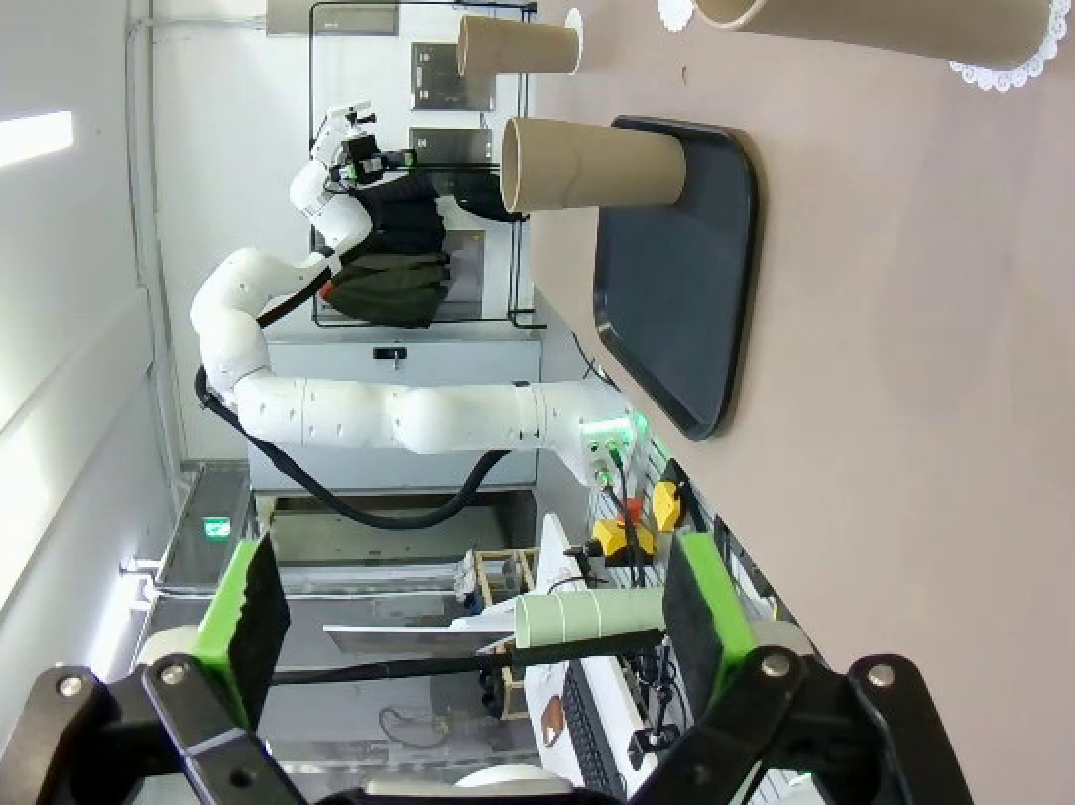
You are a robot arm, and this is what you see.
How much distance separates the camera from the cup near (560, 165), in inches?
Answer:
Somewhere near 23.1 inches.
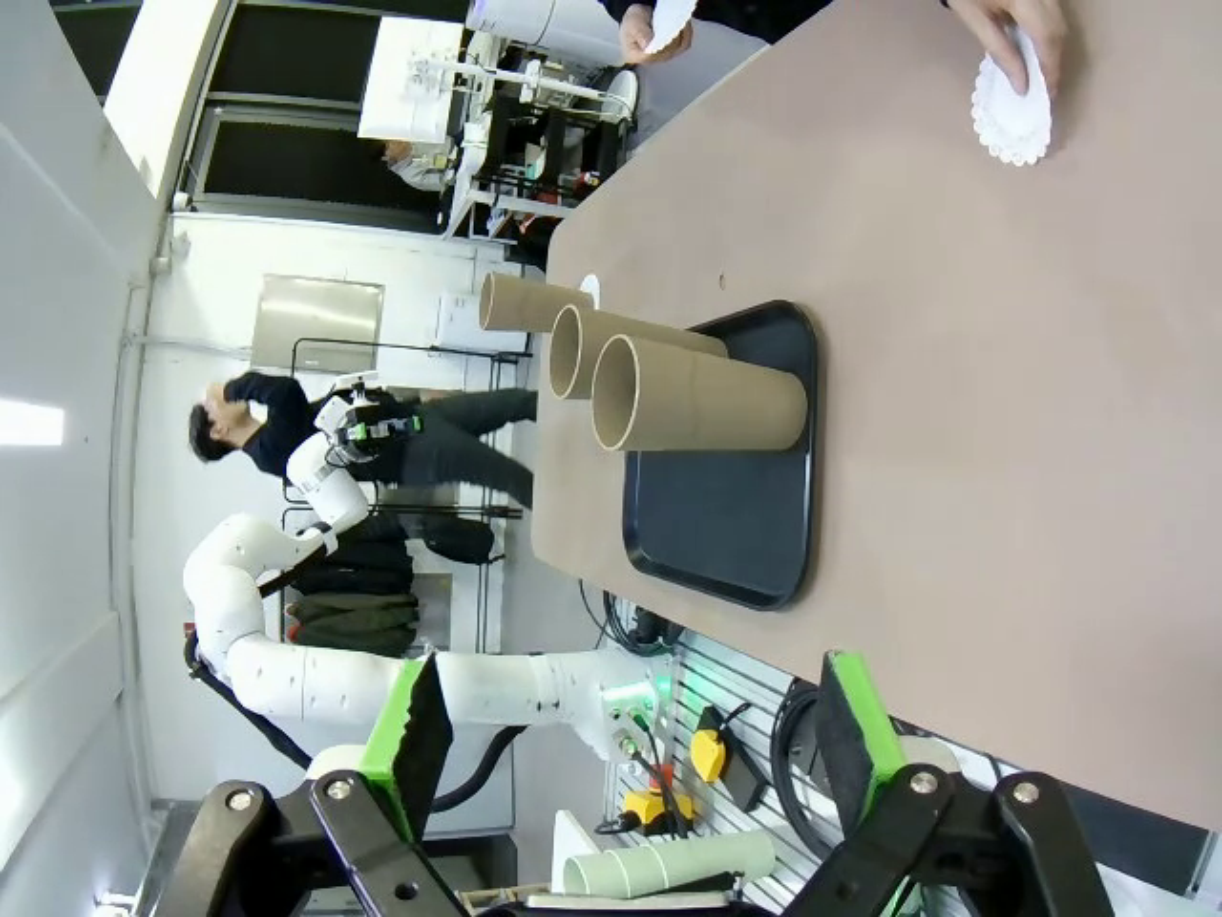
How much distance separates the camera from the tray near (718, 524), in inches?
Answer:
Somewhere near 25.9 inches.
